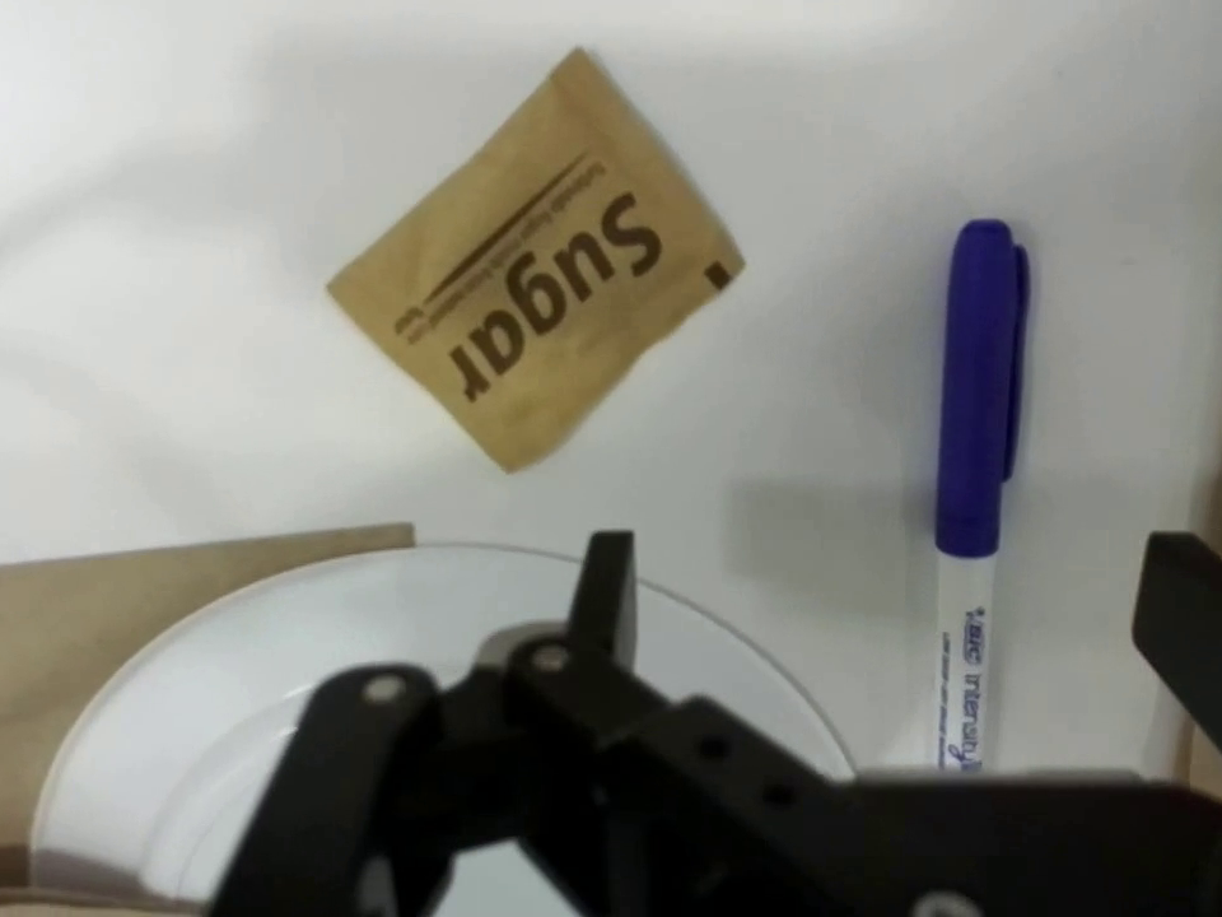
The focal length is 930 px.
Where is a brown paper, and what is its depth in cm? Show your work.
Position in the image: (563, 252)
Edges: (421, 384), (666, 153)
Apparent span = sqrt((666 - 421)^2 + (384 - 153)^2) = 337 px
Physical span: about 6.3 cm
Distance = focal length * physical span / apparent span = 930 * 6.3 / 337 = 17.4 cm
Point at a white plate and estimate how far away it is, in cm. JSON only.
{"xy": [161, 772], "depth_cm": 19.8}
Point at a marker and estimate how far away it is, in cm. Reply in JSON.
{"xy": [987, 303], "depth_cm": 17.1}
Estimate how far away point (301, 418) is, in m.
0.180
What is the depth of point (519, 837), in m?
0.117
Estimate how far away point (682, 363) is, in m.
0.180
